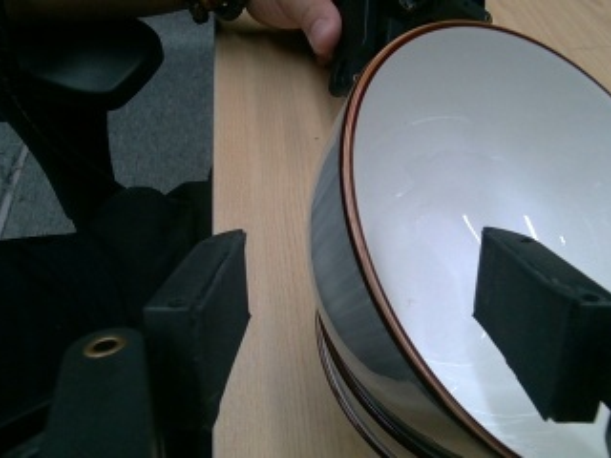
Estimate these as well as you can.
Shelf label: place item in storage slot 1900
How far is point (568,336) from the bowl at pixel (516,144)? (in centimeters)
Answer:
9.3 cm.
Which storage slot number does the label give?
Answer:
Slot 1900
Please compute the straight-line distance between point (161,113) and point (556,334). (in centimeters)
Answer:
124.7 cm.
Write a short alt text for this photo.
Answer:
A gripper's dark jaws reach over a bowl with a white inside and a brown rim on a wooden table.
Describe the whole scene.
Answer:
A bowl with a shiny white inside, a grey outside and a brown rim sits on other stacked dishware at the edge of a light wooden table. Two dark gripper jaws are in the foreground, one of them over the bowl. A person's hand is by a black object at the top, and a dark chair part and grey carpet are visible on the left.
How far away from the viewer does point (556,334) sit? (in centimeters)
Answer:
6.6 cm.
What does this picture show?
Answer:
It shows a close view of a bowl with a glossy white inside on a light wooden table, with black gripper jaws in front and a person's hand near the top.
Is the separation between the bowl at pixel (516,144) and the camera under 10 cm? (yes/no)
Answer:
No.
